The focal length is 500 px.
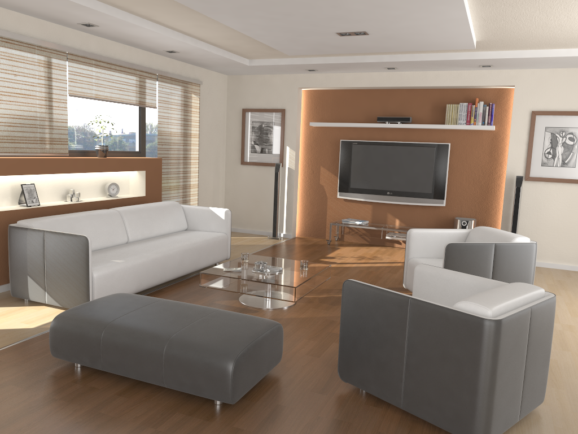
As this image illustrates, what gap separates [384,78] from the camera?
7054 millimetres

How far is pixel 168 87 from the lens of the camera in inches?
261

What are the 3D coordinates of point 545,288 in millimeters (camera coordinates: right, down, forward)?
(2785, 775, 5435)

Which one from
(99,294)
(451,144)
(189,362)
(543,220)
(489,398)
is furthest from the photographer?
(451,144)

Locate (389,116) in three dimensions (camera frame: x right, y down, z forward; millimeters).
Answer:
(1467, -1475, 7328)

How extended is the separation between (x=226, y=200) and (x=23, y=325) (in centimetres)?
476

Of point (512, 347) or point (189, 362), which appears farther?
point (189, 362)

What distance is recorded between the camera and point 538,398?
270cm

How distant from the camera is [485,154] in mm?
6879

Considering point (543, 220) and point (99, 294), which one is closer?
point (99, 294)

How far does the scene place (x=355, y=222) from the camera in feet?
24.0

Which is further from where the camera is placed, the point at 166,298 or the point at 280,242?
the point at 280,242

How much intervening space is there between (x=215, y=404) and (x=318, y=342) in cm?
112

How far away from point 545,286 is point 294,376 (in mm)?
3702

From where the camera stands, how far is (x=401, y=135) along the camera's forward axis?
23.9ft

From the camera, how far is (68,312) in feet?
10.1

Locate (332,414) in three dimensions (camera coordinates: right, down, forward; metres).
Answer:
(0.23, 1.05, 2.65)

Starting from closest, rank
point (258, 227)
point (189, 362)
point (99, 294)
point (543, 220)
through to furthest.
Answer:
point (189, 362) < point (99, 294) < point (543, 220) < point (258, 227)

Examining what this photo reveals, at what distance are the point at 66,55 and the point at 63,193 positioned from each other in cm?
143

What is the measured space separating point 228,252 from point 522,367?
3913mm

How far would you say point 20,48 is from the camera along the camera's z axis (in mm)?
4574

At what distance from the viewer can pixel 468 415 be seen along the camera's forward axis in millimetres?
2346

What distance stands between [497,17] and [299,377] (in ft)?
11.4
